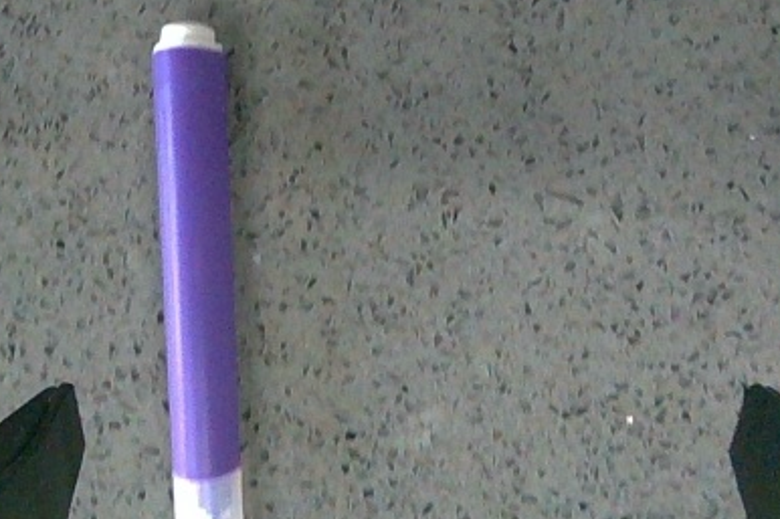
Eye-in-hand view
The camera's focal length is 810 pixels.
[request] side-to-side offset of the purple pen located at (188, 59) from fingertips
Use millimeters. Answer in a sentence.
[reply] The side-to-side move that centers the gripper on the purple pen located at (188, 59) is 37 millimeters to the left.
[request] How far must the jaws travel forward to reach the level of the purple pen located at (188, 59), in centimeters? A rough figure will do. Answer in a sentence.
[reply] Along the gripper's pointing direction, the purple pen located at (188, 59) lies ahead of the fingertips by 9 centimeters.
